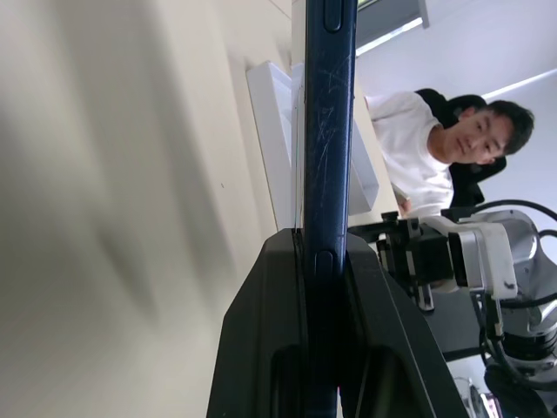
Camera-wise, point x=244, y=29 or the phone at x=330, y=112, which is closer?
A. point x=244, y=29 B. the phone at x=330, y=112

B.

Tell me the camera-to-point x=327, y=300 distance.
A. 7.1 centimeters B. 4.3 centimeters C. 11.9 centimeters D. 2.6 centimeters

A.

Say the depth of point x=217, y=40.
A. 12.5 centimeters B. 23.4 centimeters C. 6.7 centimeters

B.

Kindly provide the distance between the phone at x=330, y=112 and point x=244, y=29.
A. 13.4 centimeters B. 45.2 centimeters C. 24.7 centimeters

C.

